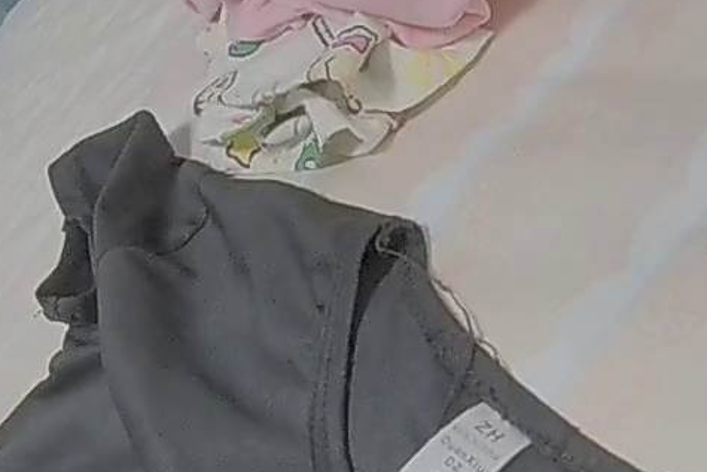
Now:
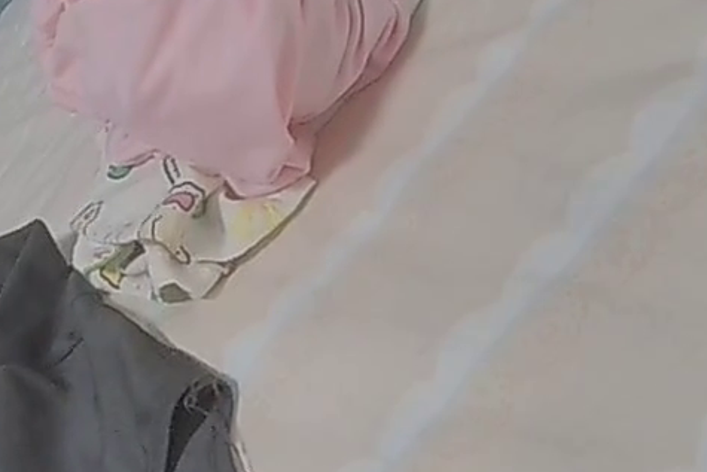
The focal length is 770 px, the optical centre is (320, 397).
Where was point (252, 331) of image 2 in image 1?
[442, 173]
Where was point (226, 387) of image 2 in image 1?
[417, 231]
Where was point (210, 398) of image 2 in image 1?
[402, 240]
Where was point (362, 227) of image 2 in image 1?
[561, 65]
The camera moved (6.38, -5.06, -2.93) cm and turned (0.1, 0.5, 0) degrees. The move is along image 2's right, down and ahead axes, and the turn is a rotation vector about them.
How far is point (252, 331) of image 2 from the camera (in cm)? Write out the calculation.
Match in image 1: (442, 173)
Lens distortion: small
Corrected for the turn = (442, 173) rotated by (-0.1, -0.5, 0) degrees = (435, 175)
Shift in x = 435 - 252 = 183 px
Pixels from centre = 435 - 320 = 115 px
Depth = (focal length · move right - pixels from centre · move ahead) / shift = (770 · 6.38 - 115 · (-2.93)) / 183 = (4912.6 - (-336.95)) / 183 = 5249.55 / 183 = 28.7 cm
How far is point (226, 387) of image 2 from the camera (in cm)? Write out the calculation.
Match in image 1: (417, 231)
Lens distortion: small
Corrected for the turn = (417, 231) rotated by (-0.1, -0.5, 0) degrees = (410, 233)
Shift in x = 410 - 226 = 184 px
Pixels from centre = 410 - 320 = 90 px
Depth = (focal length · move right - pixels from centre · move ahead) / shift = (770 · 6.38 - 90 · (-2.93)) / 184 = (4912.6 - (-263.7)) / 184 = 5176.3 / 184 = 28.1 cm
